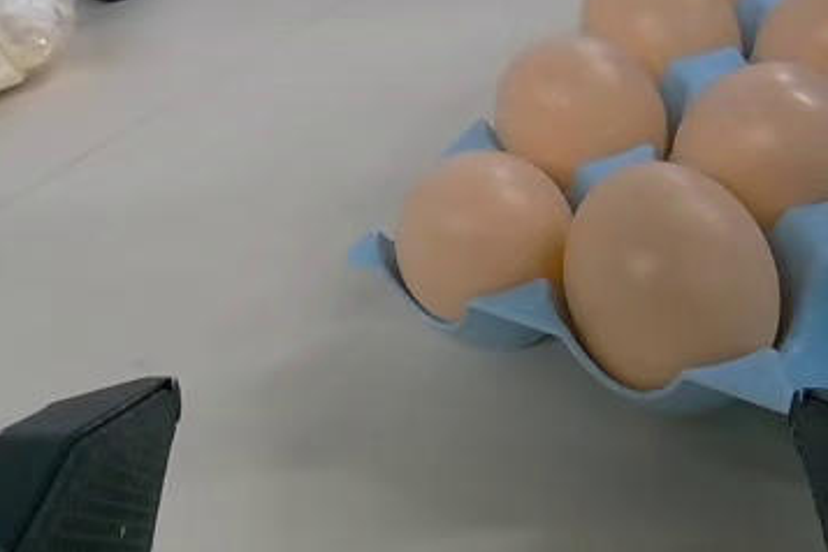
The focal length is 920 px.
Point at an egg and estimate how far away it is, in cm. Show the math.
Pixel: (671, 272)
Opposite edges: (626, 170), (701, 365)
Apparent size = √((701 - 626)² + (365 - 170)²) = 209 px
Physical size ≈ 4.0 cm
Depth = focal length × physical size / apparent size = 920 × 4.0 / 209 = 17.6 cm
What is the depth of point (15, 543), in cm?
6.4
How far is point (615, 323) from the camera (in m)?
0.171
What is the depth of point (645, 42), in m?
0.241
